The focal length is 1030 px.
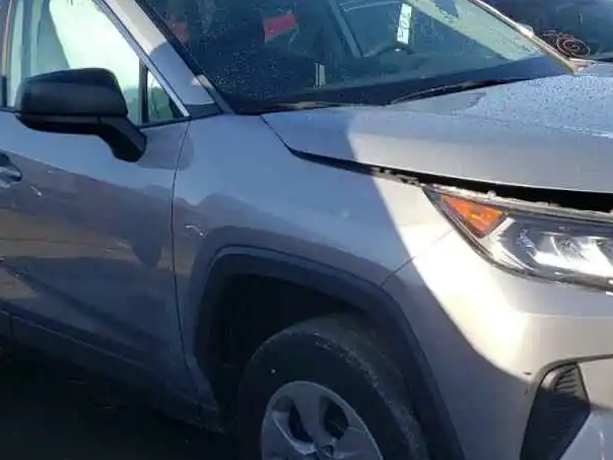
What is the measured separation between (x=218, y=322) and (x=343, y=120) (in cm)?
69

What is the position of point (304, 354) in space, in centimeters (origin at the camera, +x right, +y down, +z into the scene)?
(0, 33, 267)

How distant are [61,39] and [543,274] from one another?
2.15 m

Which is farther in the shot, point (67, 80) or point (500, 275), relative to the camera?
point (67, 80)

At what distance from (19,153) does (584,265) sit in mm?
2150

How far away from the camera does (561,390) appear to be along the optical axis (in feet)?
7.40

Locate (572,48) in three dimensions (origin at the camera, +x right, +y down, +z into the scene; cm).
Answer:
(167, -114, 646)

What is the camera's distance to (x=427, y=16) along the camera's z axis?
385 cm

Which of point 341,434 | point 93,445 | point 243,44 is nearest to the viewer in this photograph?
point 341,434

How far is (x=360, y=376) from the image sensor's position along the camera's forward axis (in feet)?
8.34

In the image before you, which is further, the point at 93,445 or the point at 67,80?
the point at 93,445

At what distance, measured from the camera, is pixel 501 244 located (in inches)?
91.3

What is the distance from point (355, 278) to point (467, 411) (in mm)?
425

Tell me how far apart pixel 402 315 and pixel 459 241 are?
226 millimetres

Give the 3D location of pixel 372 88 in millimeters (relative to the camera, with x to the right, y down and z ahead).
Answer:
(205, -428, 3179)

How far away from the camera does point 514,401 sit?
7.45ft

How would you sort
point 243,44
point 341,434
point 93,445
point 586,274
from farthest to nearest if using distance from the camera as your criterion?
1. point 93,445
2. point 243,44
3. point 341,434
4. point 586,274

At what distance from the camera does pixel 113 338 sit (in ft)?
11.3

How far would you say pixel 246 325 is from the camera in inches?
120

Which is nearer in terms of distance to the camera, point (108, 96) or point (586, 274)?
point (586, 274)

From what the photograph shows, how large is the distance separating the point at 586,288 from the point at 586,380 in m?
0.20

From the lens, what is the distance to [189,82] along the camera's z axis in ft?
10.2

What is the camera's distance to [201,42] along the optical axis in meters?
3.30
